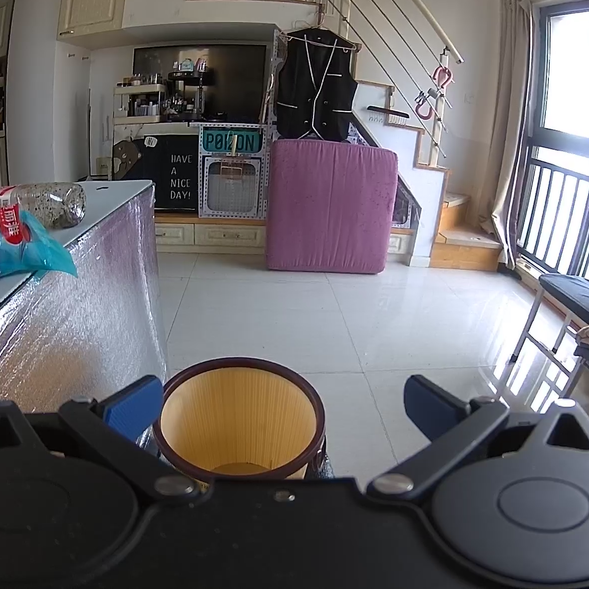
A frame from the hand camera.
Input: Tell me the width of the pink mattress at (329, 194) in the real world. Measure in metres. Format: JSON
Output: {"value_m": 0.72}
